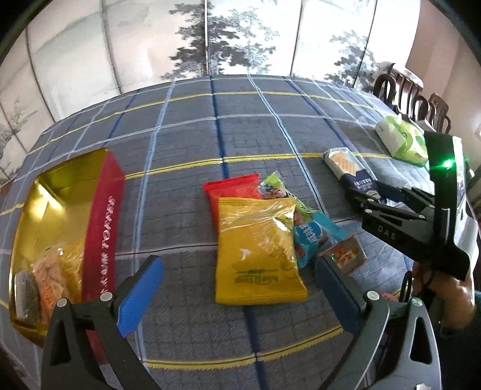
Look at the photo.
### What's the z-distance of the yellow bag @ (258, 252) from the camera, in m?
0.138 m

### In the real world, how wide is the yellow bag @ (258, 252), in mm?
62 mm

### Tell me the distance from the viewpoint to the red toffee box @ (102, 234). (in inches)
5.5 in

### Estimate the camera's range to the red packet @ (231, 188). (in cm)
19.4 cm

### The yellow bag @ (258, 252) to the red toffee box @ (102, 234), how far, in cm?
14.6 cm

